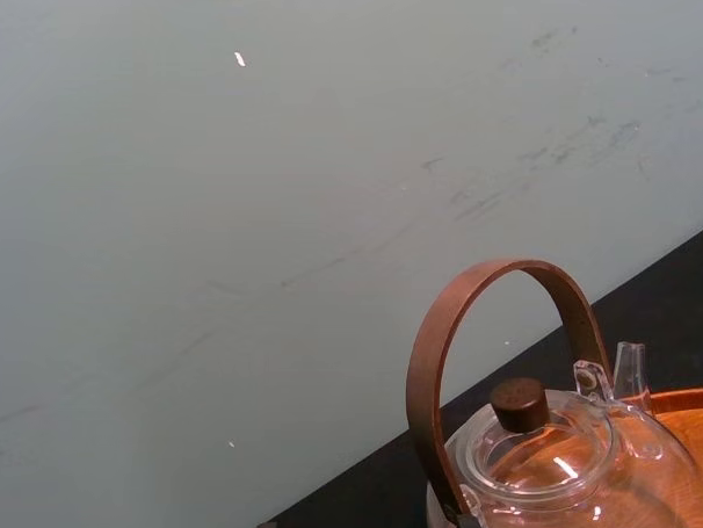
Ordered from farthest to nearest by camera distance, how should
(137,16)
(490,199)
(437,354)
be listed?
(490,199)
(137,16)
(437,354)

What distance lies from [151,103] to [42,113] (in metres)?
0.077

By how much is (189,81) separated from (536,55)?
1.013 feet

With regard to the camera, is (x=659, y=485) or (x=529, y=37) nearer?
(x=659, y=485)

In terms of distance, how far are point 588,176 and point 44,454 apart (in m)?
0.559

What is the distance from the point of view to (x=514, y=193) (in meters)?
0.441

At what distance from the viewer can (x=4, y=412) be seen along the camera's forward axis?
0.375 m

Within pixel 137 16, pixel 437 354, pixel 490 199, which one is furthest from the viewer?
pixel 490 199

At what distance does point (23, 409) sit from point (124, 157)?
0.728 feet

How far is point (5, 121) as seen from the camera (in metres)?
0.338

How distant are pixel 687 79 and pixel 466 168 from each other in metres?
0.266

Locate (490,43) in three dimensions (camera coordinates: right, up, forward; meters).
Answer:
(0.124, 0.198, 0.408)

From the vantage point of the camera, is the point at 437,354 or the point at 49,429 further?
the point at 49,429

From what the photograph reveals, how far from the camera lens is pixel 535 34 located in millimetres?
416

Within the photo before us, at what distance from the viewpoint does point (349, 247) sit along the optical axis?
1.341 feet

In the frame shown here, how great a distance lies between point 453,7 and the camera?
1.287 feet

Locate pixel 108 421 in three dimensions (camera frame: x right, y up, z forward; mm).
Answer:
(-206, -134, 392)

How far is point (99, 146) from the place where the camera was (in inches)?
13.90

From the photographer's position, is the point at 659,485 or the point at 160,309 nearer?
the point at 659,485

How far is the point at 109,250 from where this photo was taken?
1.207 feet

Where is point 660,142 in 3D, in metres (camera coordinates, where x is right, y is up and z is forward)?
(0.323, 0.128, 0.471)

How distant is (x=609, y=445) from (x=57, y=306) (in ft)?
1.271

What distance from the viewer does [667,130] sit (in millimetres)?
471
